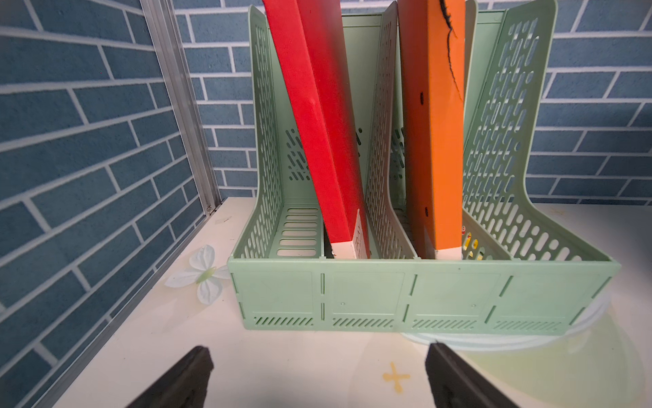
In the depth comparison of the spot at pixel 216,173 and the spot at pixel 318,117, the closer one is the spot at pixel 318,117.
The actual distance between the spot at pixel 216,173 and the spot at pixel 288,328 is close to 37.2 centimeters.
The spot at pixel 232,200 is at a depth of 47.0 centimeters.
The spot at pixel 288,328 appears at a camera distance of 23.2 centimeters.
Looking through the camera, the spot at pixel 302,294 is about 20.8 centimeters away.
